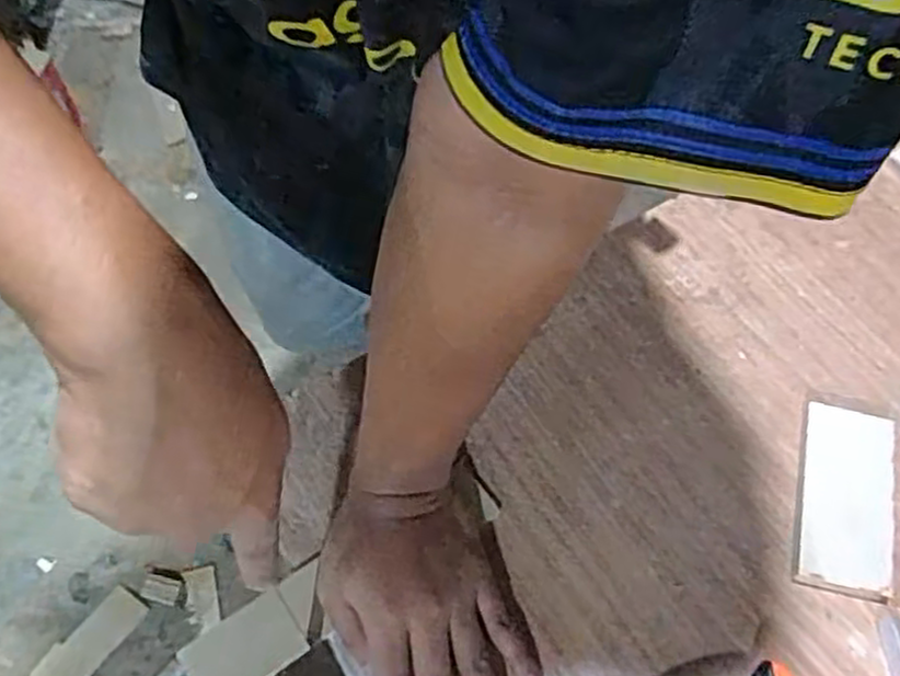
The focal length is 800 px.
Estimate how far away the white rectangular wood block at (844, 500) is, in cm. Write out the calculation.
Edges: (850, 409), (845, 595)
Real size ~ 11.9 cm
Apparent size = sqrt((850 - 845)**2 + (595 - 409)**2) = 186 px
Depth = focal length * real size / apparent size = 800 * 11.9 / 186 = 51.2 cm
